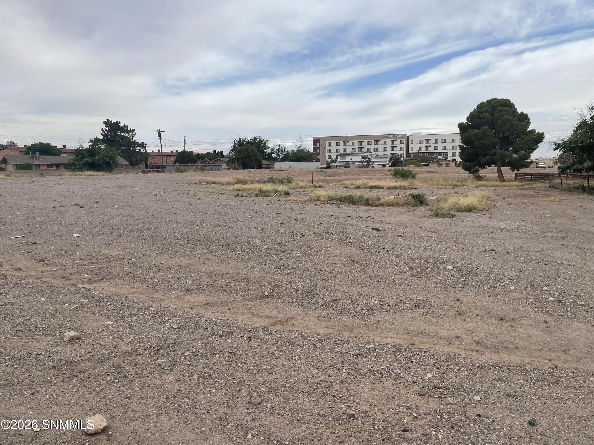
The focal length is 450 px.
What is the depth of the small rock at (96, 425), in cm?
271.3
